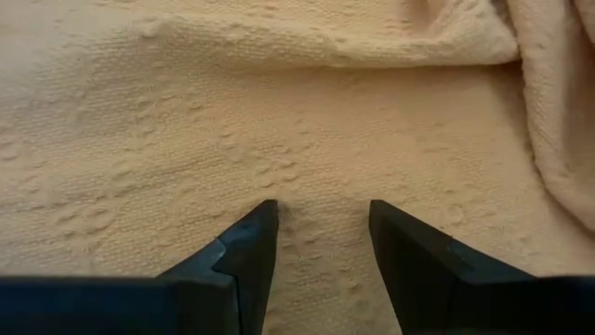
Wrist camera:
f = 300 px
1. whats the distance gripper tips -> the cloth seen at 191,108
6.6 centimetres
